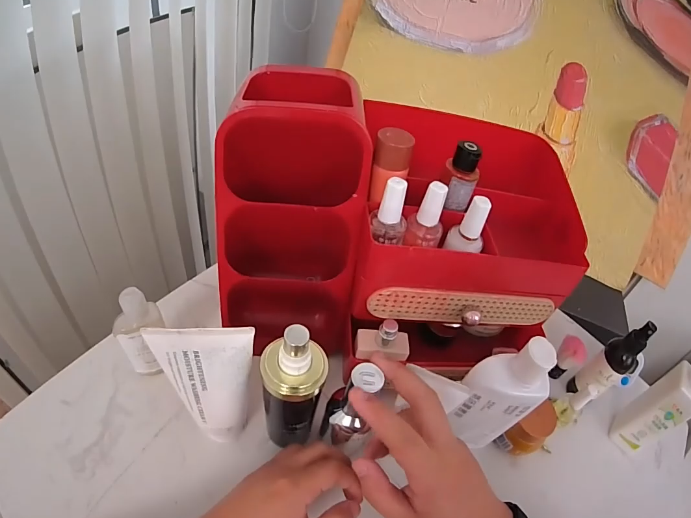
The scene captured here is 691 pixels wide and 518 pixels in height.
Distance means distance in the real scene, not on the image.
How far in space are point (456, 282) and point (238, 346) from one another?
7.45 inches

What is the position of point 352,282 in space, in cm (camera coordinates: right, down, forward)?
(0.6, 2.2, 37.0)

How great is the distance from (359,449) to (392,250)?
0.552 feet

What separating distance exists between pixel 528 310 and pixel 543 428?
4.68 inches

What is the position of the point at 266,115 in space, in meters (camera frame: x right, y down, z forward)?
(-0.058, -0.109, 0.284)

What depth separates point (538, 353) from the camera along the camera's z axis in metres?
0.261

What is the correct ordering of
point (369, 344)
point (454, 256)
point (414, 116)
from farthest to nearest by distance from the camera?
1. point (414, 116)
2. point (369, 344)
3. point (454, 256)

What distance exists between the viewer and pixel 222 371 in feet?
0.851

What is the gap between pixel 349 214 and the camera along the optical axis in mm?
332

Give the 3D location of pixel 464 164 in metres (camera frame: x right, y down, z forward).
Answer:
(0.103, -0.083, 0.330)

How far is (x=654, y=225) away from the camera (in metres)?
0.789

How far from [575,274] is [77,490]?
0.521 m

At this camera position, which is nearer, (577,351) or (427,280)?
(427,280)

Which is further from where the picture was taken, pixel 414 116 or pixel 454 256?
pixel 414 116

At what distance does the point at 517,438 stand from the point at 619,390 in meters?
0.232

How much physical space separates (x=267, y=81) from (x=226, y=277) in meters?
0.184

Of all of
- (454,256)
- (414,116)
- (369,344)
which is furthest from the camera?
(414,116)

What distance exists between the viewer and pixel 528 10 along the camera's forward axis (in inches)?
28.20

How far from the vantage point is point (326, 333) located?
426 mm

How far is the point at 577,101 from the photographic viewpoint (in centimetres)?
74.1

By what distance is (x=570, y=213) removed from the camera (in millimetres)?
368

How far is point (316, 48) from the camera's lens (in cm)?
130.4
